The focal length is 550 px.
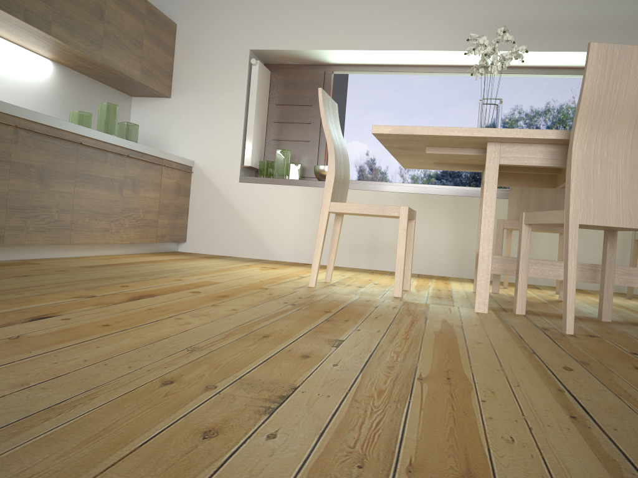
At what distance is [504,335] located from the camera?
179cm

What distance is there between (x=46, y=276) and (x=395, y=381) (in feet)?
6.07

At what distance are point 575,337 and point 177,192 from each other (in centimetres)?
347

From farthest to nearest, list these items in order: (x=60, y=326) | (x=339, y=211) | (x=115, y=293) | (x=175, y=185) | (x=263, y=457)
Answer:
(x=175, y=185)
(x=339, y=211)
(x=115, y=293)
(x=60, y=326)
(x=263, y=457)

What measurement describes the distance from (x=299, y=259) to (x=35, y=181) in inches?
85.6

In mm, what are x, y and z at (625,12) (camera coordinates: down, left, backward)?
(-1567, -2284, -4111)

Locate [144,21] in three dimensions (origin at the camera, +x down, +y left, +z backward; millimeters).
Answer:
(-1597, 1383, -4385)

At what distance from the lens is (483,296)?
91.0 inches

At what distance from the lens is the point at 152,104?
16.2 ft

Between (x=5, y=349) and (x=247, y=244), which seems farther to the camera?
(x=247, y=244)

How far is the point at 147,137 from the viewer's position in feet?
16.2

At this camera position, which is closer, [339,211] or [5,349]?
[5,349]

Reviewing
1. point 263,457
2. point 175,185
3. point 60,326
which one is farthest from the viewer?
point 175,185

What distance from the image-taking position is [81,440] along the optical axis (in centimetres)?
72

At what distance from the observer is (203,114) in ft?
15.8

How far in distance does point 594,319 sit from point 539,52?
260 centimetres

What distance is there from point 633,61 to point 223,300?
1.68 meters

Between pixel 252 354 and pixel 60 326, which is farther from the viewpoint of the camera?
pixel 60 326

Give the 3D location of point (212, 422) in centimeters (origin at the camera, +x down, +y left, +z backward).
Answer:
(30, 16, -82)

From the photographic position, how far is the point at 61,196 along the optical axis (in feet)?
10.5

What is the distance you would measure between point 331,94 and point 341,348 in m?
3.91

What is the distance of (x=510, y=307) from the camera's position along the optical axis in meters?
2.60

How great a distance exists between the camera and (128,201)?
12.8ft
